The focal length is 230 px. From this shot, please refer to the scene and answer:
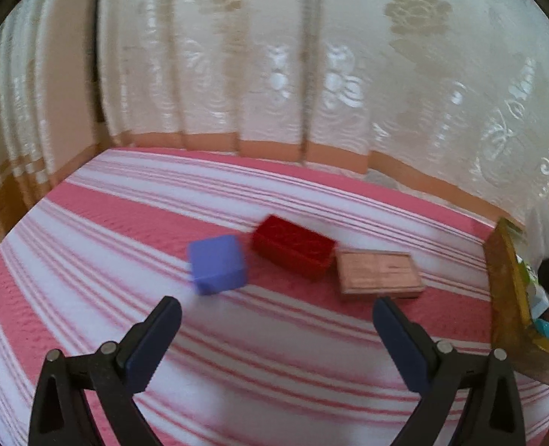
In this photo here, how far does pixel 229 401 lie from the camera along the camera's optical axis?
0.332ft

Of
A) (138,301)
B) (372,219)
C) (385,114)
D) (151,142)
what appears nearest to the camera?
(138,301)

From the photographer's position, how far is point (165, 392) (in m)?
0.10

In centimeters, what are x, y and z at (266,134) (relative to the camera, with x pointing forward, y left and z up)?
(30.4, 1.2, 12.3)

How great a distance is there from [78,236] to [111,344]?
0.20 m

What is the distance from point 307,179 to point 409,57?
0.23 metres

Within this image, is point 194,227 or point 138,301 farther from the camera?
point 194,227

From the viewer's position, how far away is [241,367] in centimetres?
11.9

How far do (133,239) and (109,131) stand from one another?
0.33 metres

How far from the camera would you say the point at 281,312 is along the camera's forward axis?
0.15 m

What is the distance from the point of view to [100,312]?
130 millimetres

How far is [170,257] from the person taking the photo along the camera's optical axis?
0.18m

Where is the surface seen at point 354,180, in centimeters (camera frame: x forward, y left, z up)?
(31.0, -11.3, 6.2)

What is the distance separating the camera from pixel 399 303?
0.16 metres

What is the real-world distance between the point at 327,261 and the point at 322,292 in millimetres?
25

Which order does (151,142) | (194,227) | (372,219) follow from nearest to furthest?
1. (194,227)
2. (372,219)
3. (151,142)

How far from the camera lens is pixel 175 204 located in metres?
0.24

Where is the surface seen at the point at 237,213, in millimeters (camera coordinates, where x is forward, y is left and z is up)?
(234, 38, 10)

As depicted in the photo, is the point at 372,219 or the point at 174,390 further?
the point at 372,219

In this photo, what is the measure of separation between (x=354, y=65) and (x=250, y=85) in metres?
0.13

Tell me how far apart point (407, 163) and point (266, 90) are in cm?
22.0

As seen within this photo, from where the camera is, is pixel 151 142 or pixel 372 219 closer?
pixel 372 219

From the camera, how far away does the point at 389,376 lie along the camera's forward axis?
0.11 metres
